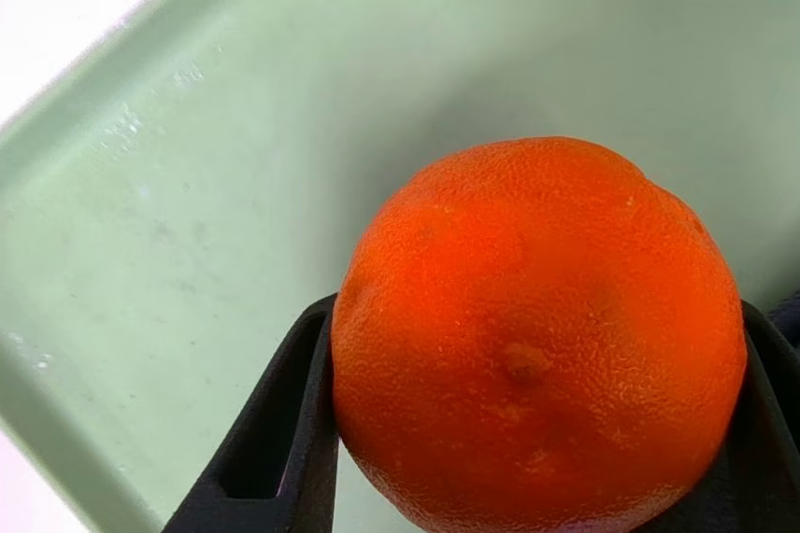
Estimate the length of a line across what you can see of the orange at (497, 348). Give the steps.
Physical size ≈ 6.2 cm
Opposite edges: (332, 356), (743, 337)
Size in pixels = √((743 − 332)² + (356 − 337)²) = 411 px
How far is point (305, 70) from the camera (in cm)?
14.8
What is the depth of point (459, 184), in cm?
8.9
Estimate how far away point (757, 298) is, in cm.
15.3
